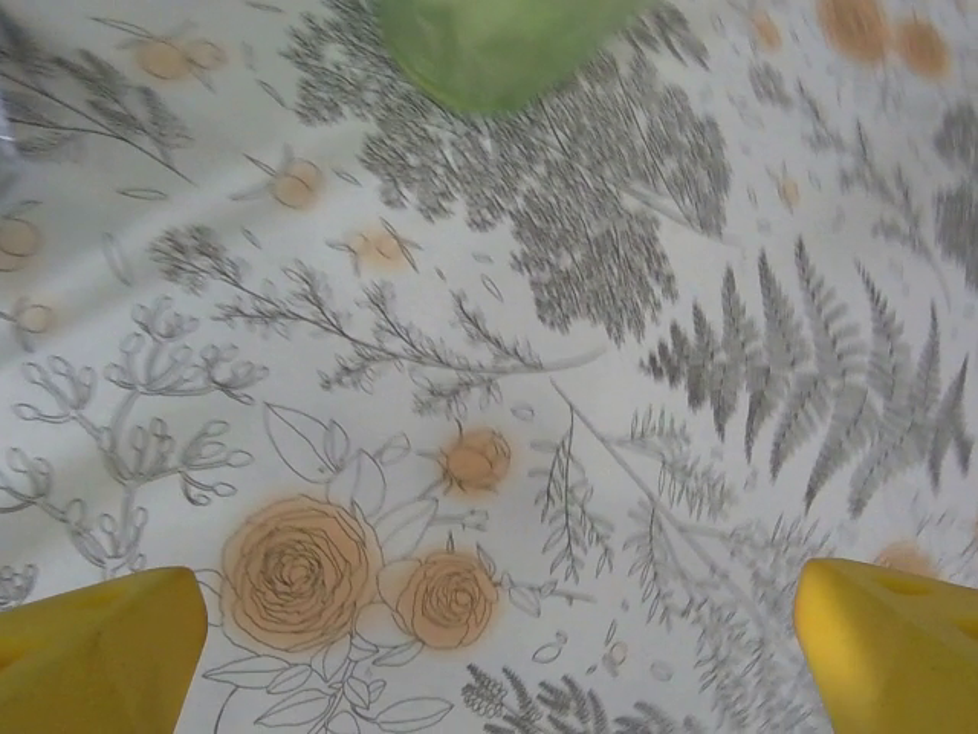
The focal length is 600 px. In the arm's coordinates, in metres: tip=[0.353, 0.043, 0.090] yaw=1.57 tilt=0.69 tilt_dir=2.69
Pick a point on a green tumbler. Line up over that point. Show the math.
Green tumbler: at (489, 46)
Where the gripper would land: (405, 542)
Offset right in the image ≈ 0.011 m
Offset up in the image ≈ 0.123 m
Image right, in the arm's axes = (cos(yaw), sin(yaw)) = (cos(1.57), sin(1.57)) = (0.001, 1.000)
Image up, in the arm's axes = (-sin(yaw), cos(yaw)) = (-1.000, 0.001)
Move = offset right × image right + offset up × image up = 0.011 × (0.001, 1.000) + 0.123 × (-1.000, 0.001) = (-0.123, 0.011) m
Goal = tip + move = (0.353, 0.043) + (-0.123, 0.011) = (0.230, 0.054) m
Distance to move = √((-0.123)² + 0.011²) = 0.123 m
Lined up to begin with (within 0.02 m)? 0.123 ≥ 0.02, so no
